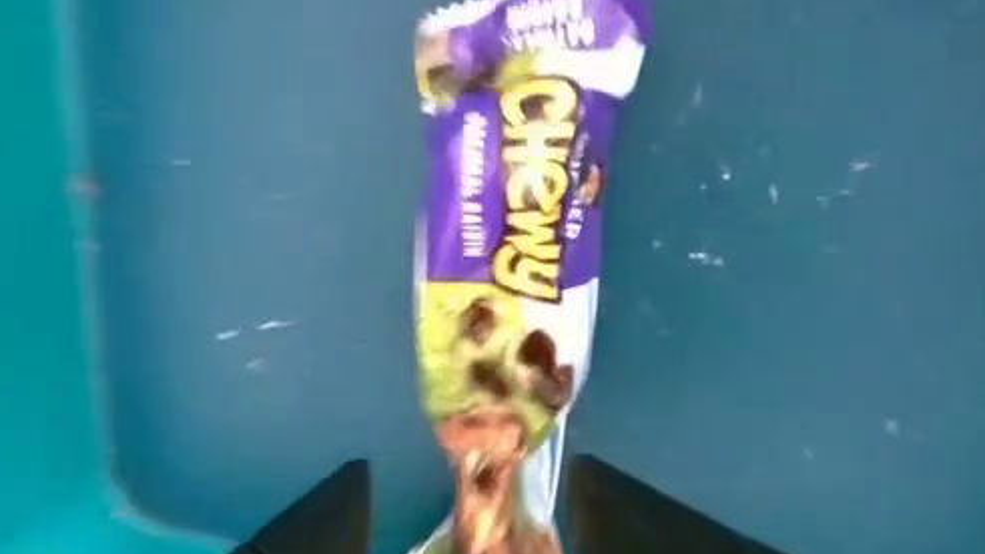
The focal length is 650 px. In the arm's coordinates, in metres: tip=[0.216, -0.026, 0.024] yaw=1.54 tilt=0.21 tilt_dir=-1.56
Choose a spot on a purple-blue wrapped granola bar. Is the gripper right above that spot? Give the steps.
Purple-blue wrapped granola bar: at (498, 298)
Where the gripper would land: (467, 466)
Offset right in the picture: about 0.003 m
Offset up in the picture: about 0.029 m
Picture right, in the arm's axes = (cos(yaw), sin(yaw)) = (cos(1.54), sin(1.54)) = (0.031, 1.000)
Picture up, in the arm's axes = (-sin(yaw), cos(yaw)) = (-1.000, 0.031)
Move = offset right * picture right + offset up * picture up = 0.003 * (0.031, 1.000) + 0.029 * (-1.000, 0.031) = (-0.029, 0.004) m
Target = tip + move = (0.216, -0.026) + (-0.029, 0.004) = (0.187, -0.022) m
Distance to move = sqrt((-0.029)^2 + 0.004^2) = 0.029 m
Lined up (within 0.02 m)? 0.029 >= 0.02, so no
